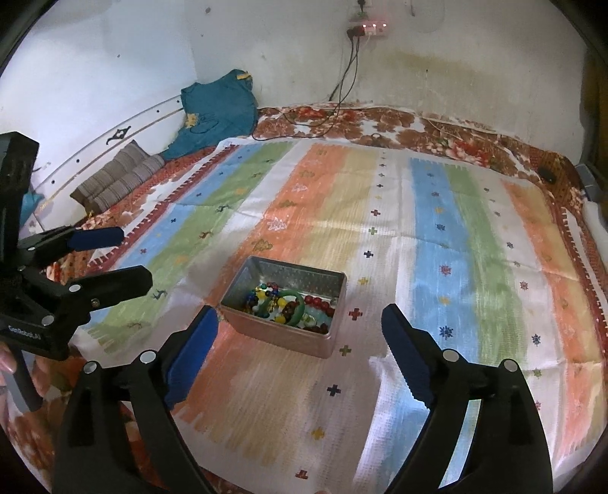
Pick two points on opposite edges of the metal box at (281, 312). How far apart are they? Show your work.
Physical size ≈ 10.9 cm
Opposite edges: (273, 344), (294, 264)
Apparent size = √((294 - 273)² + (344 - 264)²) = 83 px
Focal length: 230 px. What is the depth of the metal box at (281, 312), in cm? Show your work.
Distance = focal length · physical size / apparent size = 230 · 10.9 / 83 = 30.2 cm
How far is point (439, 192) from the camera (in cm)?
50.2
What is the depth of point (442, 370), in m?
0.07
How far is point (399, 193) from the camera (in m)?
0.51
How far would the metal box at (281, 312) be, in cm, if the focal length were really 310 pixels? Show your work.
Distance = focal length · physical size / apparent size = 310 · 10.9 / 83 = 40.7 cm
